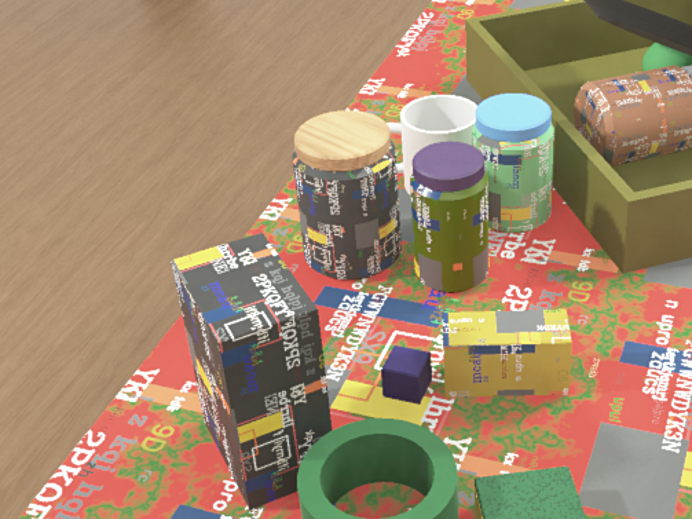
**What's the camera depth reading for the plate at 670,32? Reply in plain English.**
Approximately 104.6 cm.

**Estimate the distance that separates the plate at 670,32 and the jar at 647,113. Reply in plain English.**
approx 7.8 cm

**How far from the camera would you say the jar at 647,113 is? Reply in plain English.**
Roughly 107.0 cm from the viewpoint.

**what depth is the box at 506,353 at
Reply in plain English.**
It's roughly 84.7 cm from the lens.

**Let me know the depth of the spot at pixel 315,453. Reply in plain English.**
Estimated at 77.4 cm.

